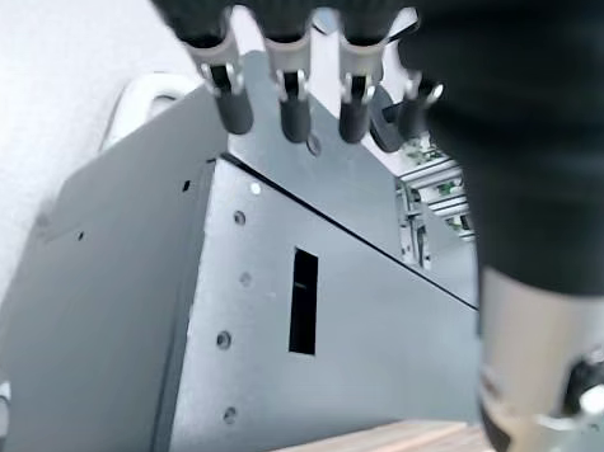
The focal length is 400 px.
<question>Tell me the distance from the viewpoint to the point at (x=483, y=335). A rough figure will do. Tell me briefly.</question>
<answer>8 centimetres from the camera.</answer>
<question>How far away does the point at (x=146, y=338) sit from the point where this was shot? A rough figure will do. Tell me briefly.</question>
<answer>Its depth is about 29 centimetres.</answer>
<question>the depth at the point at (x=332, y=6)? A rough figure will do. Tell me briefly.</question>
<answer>It's roughly 9 centimetres from the lens.</answer>
